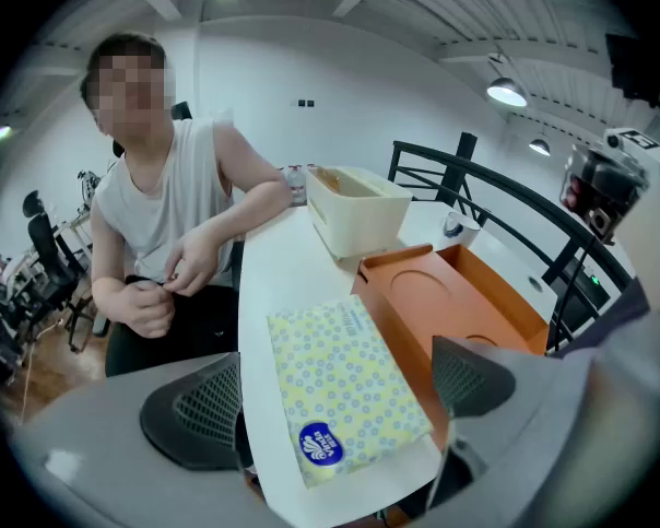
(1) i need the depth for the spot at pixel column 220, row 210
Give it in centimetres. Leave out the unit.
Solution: 39.0
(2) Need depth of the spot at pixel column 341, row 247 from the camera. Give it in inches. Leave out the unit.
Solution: 10.6
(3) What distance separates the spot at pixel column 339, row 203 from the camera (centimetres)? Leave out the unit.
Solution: 21.9
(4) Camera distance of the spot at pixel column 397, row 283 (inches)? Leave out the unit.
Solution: 7.1
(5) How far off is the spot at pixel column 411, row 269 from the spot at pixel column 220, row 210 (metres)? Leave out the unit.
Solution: 0.470
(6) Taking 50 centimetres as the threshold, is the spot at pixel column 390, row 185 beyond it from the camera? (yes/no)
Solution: No
